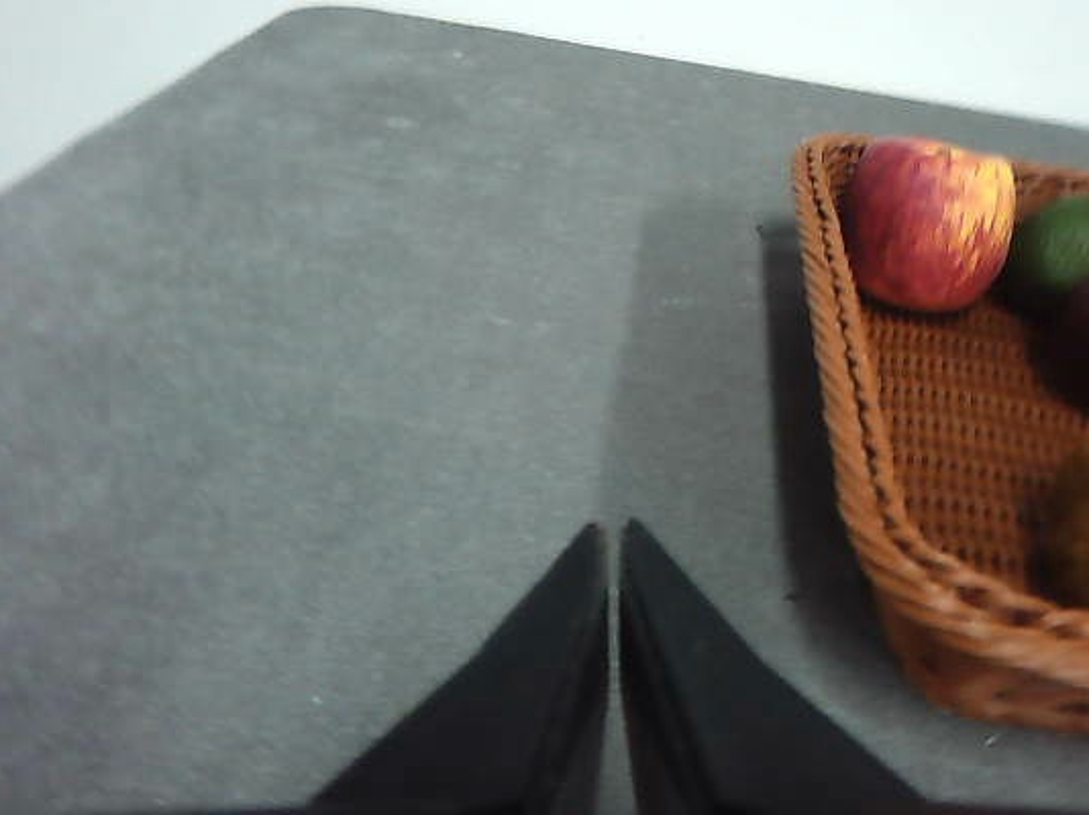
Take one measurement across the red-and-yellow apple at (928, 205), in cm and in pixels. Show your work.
Real size ≈ 6.9 cm
Edge pixels: (906, 307), (942, 142)
Size in the image = √((942 - 906)² + (307 - 142)²) = 169 px
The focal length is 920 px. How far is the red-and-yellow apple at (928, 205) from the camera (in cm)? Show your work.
Distance = focal length × real size / size in the image = 920 × 6.9 / 169 = 37.6 cm
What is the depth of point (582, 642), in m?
0.092
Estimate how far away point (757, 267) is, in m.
0.444
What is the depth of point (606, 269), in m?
0.421
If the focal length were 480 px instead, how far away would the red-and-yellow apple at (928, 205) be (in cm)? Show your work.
Distance = focal length × real size / size in the image = 480 × 6.9 / 169 = 19.6 cm
